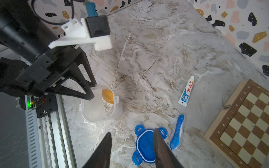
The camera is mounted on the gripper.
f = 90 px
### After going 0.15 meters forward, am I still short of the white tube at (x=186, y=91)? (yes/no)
yes

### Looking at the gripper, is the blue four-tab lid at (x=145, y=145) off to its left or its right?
For the blue four-tab lid at (x=145, y=145), it's right.

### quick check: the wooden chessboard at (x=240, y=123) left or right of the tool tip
The answer is right.

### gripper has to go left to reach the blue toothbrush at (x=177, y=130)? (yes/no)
no

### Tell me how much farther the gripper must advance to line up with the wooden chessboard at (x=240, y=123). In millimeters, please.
Approx. 136 millimeters.

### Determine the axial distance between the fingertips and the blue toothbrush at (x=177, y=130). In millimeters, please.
140 millimeters along the approach axis.

